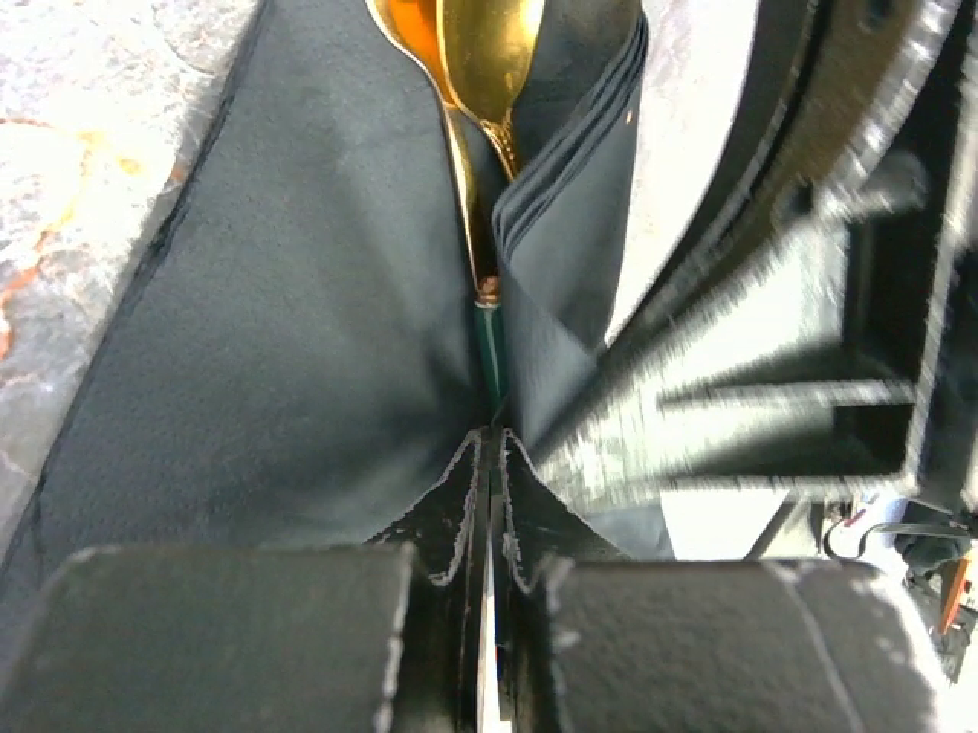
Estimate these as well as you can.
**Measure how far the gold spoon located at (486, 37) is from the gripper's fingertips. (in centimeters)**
9.2

